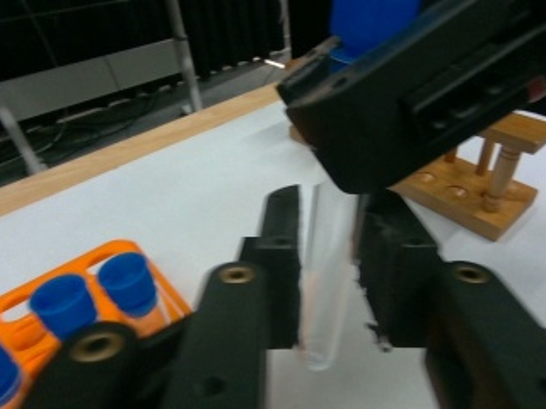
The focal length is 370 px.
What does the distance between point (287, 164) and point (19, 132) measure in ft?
4.875

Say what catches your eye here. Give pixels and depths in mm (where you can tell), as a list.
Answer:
- clear test tube (326, 282)
- orange rack (19, 321): 197 mm

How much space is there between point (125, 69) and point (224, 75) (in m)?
0.871

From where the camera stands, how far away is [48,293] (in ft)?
0.393

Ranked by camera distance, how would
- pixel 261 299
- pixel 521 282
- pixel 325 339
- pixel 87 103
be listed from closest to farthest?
1. pixel 261 299
2. pixel 325 339
3. pixel 521 282
4. pixel 87 103

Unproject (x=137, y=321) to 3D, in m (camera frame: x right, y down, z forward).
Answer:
(-0.048, 0.041, 0.134)

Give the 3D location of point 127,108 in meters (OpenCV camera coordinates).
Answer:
(-0.801, -0.532, 2.098)

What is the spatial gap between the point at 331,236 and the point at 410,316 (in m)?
0.023

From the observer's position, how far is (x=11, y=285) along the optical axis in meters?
0.285

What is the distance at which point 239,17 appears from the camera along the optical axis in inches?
91.20

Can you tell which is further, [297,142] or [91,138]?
[91,138]

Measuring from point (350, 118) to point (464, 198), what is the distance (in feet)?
0.874

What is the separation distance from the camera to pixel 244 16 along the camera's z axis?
2.336 meters

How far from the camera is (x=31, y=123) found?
1.897 metres

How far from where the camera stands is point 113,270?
0.128 metres

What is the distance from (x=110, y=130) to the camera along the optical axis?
74.93 inches

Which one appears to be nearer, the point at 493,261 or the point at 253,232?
the point at 493,261

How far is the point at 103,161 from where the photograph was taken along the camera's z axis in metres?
0.460
